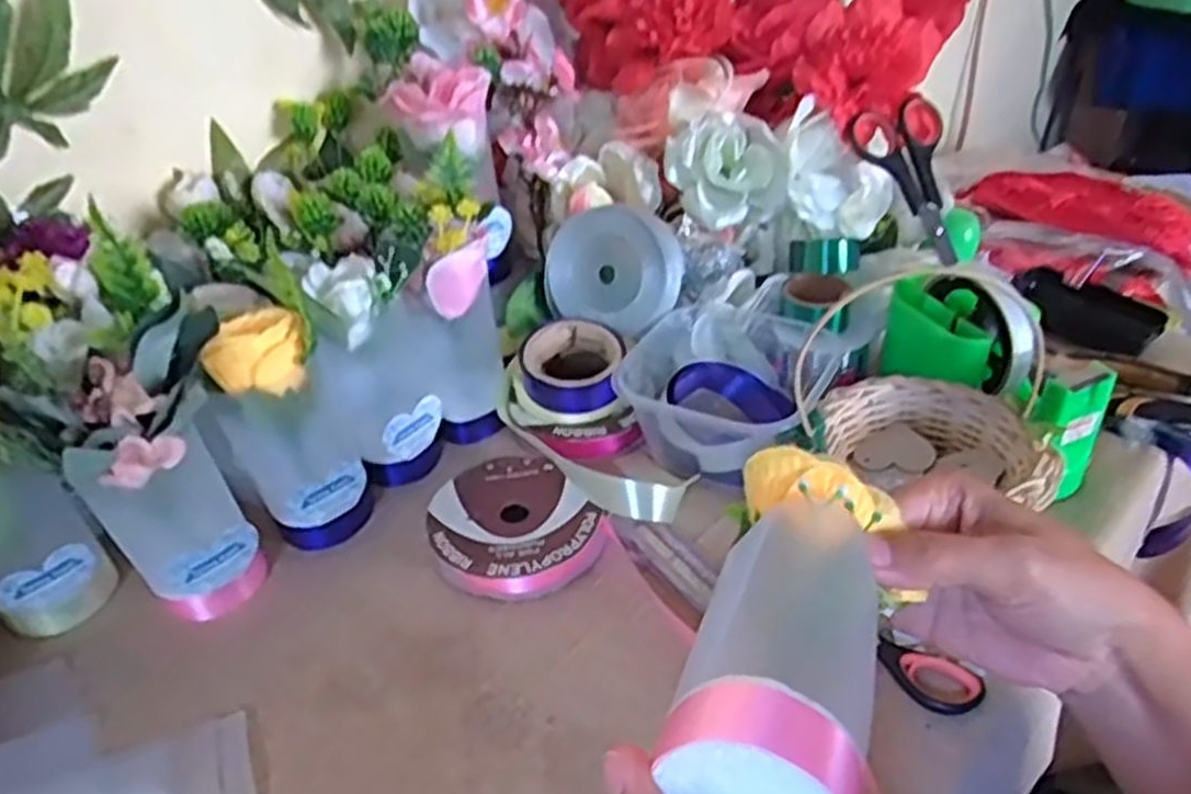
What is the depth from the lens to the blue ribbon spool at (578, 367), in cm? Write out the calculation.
Opposite edges: (517, 355), (624, 354)
Actual size across the line of sight ≈ 6.5 cm
Size in pixels = sqrt((624 - 517)^2 + (355 - 354)^2) = 107 px
Focal length ≈ 860 px
Depth = focal length * actual size / size in pixels = 860 * 6.5 / 107 = 52.2 cm
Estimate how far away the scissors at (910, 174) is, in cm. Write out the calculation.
Opposite edges: (852, 122), (957, 261)
Actual size across the line of sight ≈ 11.3 cm
Size in pixels = sqrt((957 - 852)^2 + (261 - 122)^2) = 174 px
Depth = focal length * actual size / size in pixels = 860 * 11.3 / 174 = 55.9 cm
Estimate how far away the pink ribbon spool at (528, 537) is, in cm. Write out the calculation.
Opposite edges: (426, 527), (608, 528)
Actual size across the line of sight ≈ 10.1 cm
Size in pixels = sqrt((608 - 426)^2 + (528 - 527)^2) = 182 px
Depth = focal length * actual size / size in pixels = 860 * 10.1 / 182 = 47.7 cm
